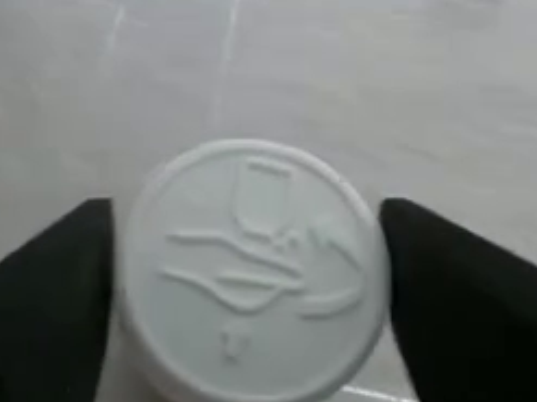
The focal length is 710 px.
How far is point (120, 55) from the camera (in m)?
0.194
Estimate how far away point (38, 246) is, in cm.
8.7
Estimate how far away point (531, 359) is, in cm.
6.8
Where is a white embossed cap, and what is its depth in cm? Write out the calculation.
Pixel: (253, 274)
Endpoints: (116, 280), (390, 280)
Size in pixels = 390 - 116 = 274 px
Actual size ≈ 3.7 cm
Distance = focal length * actual size / size in pixels = 710 * 3.7 / 274 = 9.6 cm
